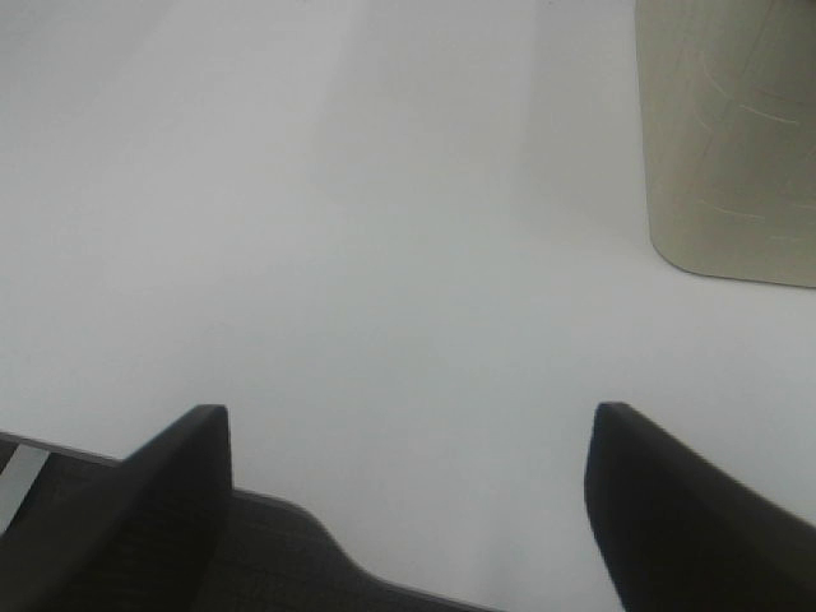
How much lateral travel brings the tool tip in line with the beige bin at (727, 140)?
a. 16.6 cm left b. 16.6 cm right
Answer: b
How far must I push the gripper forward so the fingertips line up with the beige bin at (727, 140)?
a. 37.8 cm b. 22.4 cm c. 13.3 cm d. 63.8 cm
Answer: b
